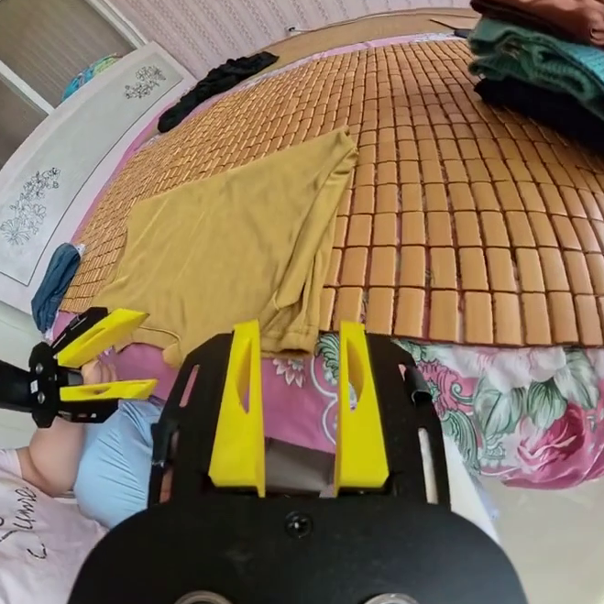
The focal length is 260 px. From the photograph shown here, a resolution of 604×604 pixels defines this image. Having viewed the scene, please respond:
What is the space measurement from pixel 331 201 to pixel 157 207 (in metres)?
0.41

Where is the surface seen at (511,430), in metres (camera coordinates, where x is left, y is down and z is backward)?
(-0.150, 0.087, -0.132)

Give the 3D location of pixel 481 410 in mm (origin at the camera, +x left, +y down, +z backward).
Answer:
(-129, 75, -148)

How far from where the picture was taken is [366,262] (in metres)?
0.23

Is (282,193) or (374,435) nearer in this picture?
(374,435)

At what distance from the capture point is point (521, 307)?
15.9cm

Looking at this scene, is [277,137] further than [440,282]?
Yes

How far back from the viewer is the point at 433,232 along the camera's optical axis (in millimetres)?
216

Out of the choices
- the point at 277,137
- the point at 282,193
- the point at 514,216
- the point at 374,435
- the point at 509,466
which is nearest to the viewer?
the point at 374,435

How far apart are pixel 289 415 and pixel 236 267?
0.18 metres

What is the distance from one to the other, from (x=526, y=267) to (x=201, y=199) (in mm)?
464

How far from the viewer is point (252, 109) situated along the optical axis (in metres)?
0.57

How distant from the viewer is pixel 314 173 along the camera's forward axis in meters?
0.28

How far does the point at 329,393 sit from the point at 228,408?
0.463ft

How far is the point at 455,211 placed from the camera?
0.709ft

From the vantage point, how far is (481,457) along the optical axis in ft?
0.45

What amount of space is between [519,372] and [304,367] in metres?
0.17

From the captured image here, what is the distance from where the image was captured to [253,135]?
1.587 ft

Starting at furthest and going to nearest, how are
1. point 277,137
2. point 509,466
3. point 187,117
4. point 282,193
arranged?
point 187,117 → point 277,137 → point 282,193 → point 509,466

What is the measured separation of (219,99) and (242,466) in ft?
3.83

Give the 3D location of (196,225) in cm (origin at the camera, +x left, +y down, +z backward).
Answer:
(16.6, -12.2, -38.2)

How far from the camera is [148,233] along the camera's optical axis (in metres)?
0.45

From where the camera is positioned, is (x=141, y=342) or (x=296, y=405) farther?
(x=141, y=342)
